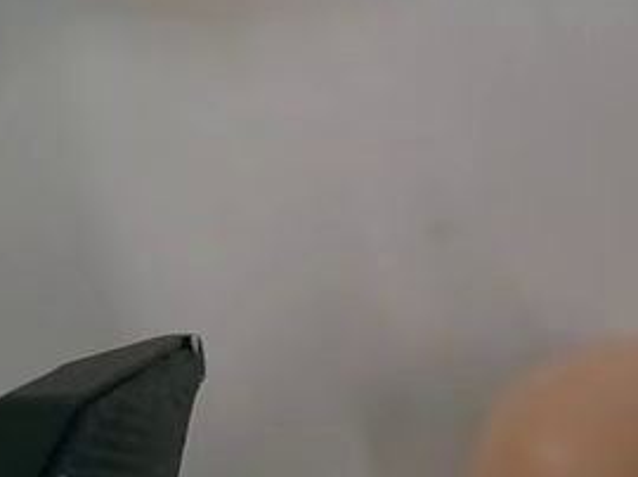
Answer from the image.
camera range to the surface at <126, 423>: 8 centimeters.
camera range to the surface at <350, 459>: 15 centimeters.
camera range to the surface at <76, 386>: 8 centimeters.
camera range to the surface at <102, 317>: 18 centimeters.
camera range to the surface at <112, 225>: 20 centimeters.
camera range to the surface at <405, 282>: 18 centimeters.
